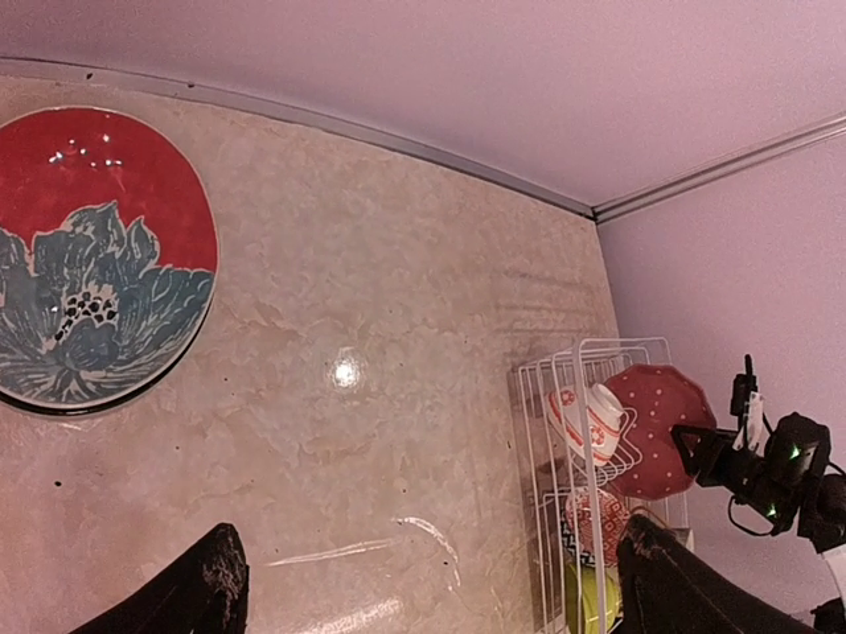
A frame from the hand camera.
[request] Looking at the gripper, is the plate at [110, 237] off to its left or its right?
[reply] left
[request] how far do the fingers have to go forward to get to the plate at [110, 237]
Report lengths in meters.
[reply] 0.208
